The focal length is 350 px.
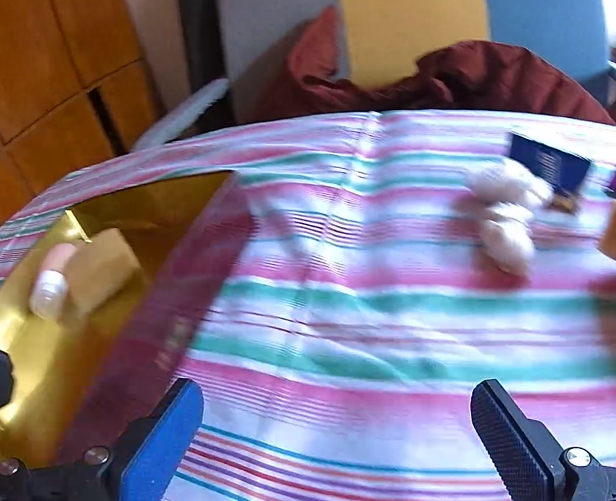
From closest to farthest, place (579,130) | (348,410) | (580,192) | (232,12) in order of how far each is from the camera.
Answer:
1. (348,410)
2. (580,192)
3. (579,130)
4. (232,12)

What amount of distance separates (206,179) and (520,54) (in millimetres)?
539

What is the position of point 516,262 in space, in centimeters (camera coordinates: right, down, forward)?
(12.5, 0.5, 18.6)

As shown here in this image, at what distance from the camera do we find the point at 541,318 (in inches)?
6.53

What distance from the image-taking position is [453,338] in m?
0.172

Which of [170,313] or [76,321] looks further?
[76,321]

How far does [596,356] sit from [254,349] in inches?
7.79

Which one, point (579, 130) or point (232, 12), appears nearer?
point (579, 130)

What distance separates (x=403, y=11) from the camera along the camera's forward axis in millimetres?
736

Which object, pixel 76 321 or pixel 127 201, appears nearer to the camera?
pixel 76 321

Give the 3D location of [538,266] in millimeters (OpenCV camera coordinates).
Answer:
(150, 8, 195)

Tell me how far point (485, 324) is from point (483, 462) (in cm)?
7.8

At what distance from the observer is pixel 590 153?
0.940ft

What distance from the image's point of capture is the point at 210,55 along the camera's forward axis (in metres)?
1.018

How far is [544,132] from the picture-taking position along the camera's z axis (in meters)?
0.329

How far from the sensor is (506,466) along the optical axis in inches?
2.80

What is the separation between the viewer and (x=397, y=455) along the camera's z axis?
134mm

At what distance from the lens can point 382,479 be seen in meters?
0.127

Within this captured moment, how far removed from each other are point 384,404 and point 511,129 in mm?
351

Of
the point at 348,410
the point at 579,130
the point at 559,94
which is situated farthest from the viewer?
the point at 559,94

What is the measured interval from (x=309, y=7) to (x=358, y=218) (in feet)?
2.735

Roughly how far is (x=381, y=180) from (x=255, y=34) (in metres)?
0.844

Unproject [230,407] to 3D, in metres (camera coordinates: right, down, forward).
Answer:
(-0.043, 0.083, 0.172)
